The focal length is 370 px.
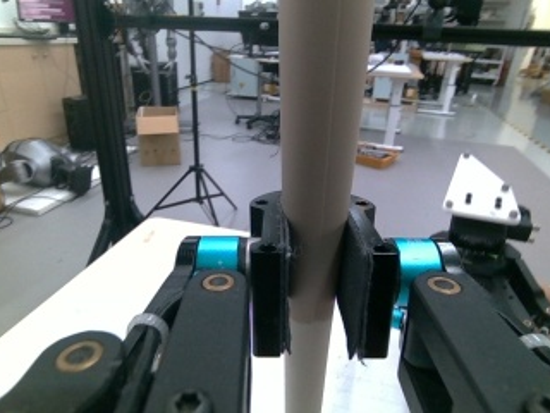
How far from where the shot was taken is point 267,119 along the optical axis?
12.663 feet

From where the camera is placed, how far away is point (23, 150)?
216.8 centimetres

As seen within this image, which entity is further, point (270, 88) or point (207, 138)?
point (270, 88)

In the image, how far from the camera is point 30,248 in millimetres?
1716

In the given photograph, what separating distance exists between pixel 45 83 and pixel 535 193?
3.68 metres

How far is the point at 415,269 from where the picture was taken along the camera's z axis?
79 mm

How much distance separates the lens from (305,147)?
77mm

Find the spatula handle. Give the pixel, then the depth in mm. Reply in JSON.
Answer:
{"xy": [320, 155], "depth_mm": 78}

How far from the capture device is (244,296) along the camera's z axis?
66 millimetres

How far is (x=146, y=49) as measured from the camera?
334.1 cm

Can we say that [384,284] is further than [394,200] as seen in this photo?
No

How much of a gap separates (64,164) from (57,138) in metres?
0.93

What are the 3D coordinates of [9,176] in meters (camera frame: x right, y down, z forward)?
(-1.538, -0.174, 2.138)

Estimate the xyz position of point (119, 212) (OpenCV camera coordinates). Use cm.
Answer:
(-58.3, 2.3, 139.4)

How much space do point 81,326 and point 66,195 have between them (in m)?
1.99

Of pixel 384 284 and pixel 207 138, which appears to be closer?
pixel 384 284

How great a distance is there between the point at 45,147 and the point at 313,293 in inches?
101.56

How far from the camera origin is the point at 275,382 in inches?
15.53
